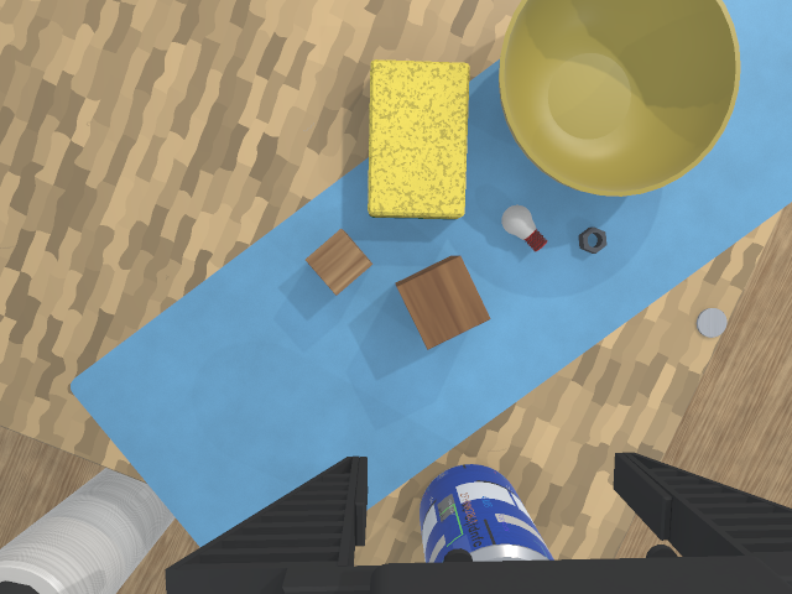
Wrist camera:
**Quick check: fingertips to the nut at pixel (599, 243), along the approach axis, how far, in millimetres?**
Roughly 221 mm.

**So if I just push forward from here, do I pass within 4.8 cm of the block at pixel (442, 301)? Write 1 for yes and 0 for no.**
1

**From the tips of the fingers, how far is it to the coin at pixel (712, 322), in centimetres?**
That's about 30.5 cm.

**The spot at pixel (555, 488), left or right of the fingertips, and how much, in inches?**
Just about 3.9 in right.

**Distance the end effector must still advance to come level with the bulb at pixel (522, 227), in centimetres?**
It's 20.8 cm.

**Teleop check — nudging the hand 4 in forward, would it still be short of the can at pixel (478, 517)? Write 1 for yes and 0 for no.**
1

